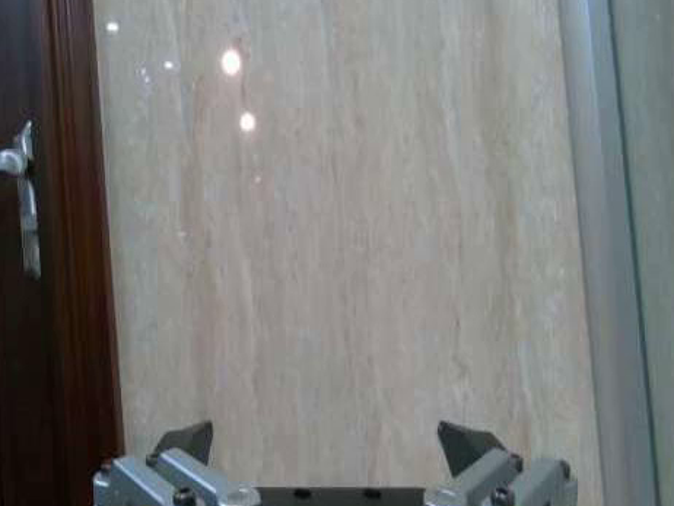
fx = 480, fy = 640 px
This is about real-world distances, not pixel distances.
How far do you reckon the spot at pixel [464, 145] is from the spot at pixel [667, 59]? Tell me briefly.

About 249 millimeters.

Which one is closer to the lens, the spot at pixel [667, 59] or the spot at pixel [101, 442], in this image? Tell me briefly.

Should be the spot at pixel [101, 442].

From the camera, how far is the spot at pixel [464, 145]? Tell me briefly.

Roughly 542 millimeters.

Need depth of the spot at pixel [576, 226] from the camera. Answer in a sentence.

It's roughly 553 millimeters from the lens.

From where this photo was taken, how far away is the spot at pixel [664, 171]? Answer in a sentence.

The depth is 556 millimeters.

